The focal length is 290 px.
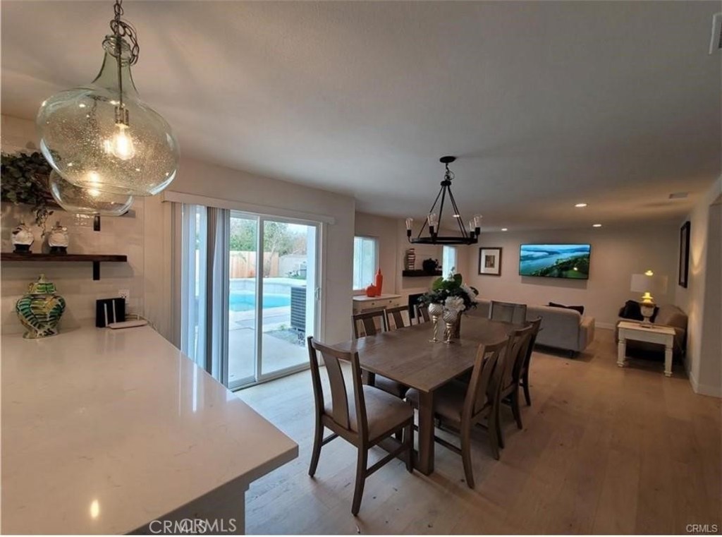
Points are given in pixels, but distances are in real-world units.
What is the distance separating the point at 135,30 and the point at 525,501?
314cm

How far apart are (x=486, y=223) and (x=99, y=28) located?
6529mm

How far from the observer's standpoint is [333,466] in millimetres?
2107

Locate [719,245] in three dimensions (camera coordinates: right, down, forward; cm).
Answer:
(392, -25, 320)

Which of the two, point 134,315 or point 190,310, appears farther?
point 190,310

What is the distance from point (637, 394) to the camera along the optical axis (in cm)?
332

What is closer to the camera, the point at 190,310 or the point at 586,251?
the point at 190,310

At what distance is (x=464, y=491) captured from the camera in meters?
1.89

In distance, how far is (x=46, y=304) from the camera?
1802 millimetres

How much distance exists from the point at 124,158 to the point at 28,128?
1704 mm

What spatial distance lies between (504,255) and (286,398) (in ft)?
24.2

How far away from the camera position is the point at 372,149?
239cm

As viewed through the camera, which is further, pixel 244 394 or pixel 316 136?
pixel 244 394

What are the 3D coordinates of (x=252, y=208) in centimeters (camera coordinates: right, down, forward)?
(-116, -64, 311)

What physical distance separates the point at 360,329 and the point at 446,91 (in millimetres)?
2061

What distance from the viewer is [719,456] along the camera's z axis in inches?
88.9

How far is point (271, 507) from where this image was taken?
1.75 meters

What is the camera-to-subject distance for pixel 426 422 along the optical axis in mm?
1979

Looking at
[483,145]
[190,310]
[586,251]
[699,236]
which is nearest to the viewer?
[483,145]

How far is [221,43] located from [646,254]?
835cm

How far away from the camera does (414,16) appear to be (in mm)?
1085

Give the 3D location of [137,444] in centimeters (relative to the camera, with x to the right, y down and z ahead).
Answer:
(-63, 50, 82)

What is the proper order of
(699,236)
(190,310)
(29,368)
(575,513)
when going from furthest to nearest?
1. (699,236)
2. (190,310)
3. (575,513)
4. (29,368)
